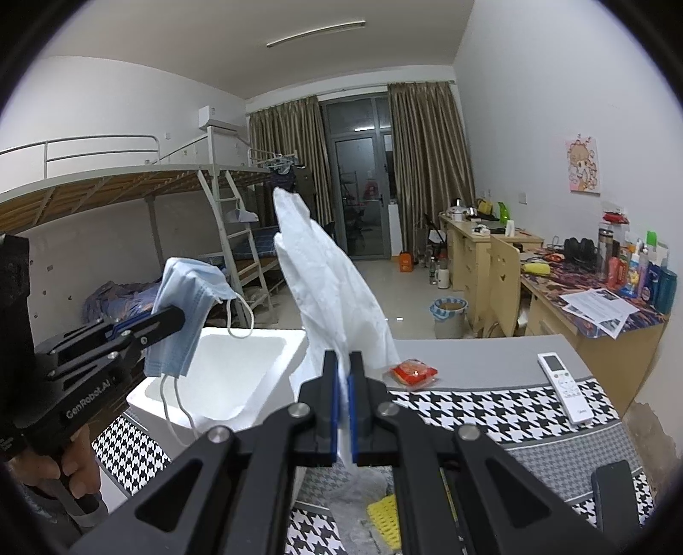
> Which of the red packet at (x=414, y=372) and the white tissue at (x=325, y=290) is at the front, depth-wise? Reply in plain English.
The nearer to the camera, of the red packet at (x=414, y=372) and the white tissue at (x=325, y=290), is the white tissue.
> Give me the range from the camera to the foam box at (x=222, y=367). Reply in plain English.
The foam box at (x=222, y=367) has a depth from the camera of 344 millimetres.
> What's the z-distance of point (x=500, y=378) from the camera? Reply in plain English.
From where the picture was taken, point (x=500, y=378) is about 391 millimetres away.
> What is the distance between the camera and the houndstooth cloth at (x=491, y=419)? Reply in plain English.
Along the camera's viewing axis, the houndstooth cloth at (x=491, y=419) is 314 millimetres out.
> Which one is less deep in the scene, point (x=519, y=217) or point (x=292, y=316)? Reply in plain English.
Between point (x=519, y=217) and point (x=292, y=316), the one closer to the camera is point (x=519, y=217).
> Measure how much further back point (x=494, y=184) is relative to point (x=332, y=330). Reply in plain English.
The distance from the camera to point (x=494, y=184) minus the distance to point (x=332, y=330) comes out to 2252 millimetres.
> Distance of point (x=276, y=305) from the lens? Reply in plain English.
The range from the camera to point (x=276, y=305) is 2796 millimetres.
